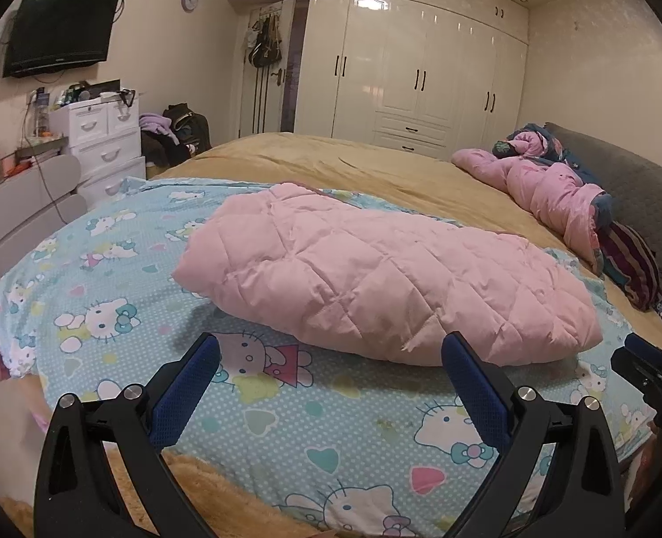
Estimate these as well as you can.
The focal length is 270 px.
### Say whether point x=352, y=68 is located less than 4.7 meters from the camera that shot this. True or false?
true

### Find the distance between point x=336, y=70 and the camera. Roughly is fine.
~2.2 meters

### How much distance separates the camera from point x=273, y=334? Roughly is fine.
~0.3 meters

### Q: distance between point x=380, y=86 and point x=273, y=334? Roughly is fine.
~2.7 meters

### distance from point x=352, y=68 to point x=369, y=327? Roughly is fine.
~2.8 meters

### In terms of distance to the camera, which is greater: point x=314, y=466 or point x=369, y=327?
point x=369, y=327

